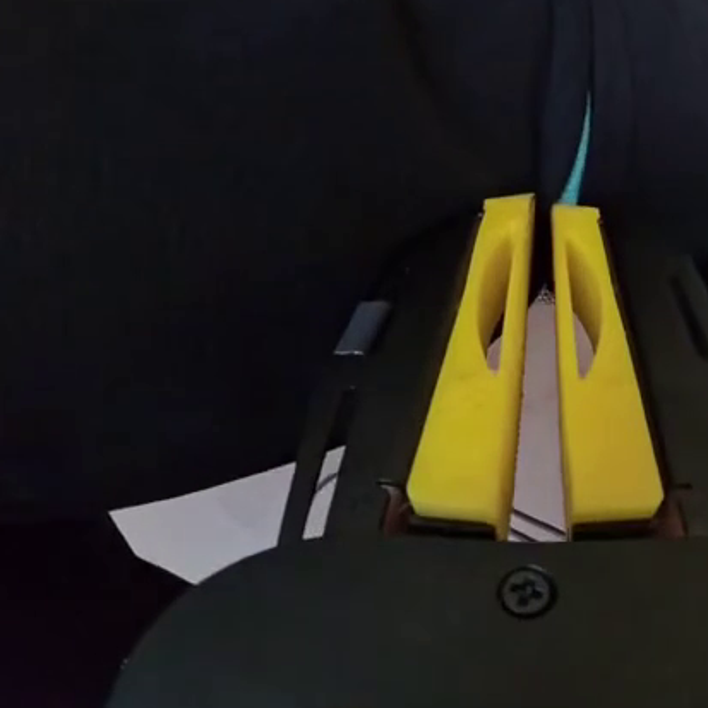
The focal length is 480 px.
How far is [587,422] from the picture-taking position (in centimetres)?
7.0

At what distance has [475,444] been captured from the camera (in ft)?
0.244

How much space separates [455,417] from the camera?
3.08 inches

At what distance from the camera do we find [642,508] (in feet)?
0.197

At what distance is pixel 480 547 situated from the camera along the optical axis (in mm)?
58

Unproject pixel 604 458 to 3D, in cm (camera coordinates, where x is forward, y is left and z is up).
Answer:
(6.6, -3.5, -1.7)

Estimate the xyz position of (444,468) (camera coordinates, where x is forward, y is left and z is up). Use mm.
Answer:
(73, -13, -18)

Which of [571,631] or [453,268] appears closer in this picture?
[571,631]

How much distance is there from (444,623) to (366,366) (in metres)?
0.046

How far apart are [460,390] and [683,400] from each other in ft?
0.122

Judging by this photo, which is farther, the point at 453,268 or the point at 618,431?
the point at 453,268

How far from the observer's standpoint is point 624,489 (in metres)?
0.062

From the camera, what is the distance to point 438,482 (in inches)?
2.85

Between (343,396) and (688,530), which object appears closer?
(688,530)

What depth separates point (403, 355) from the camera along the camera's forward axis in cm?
8.8
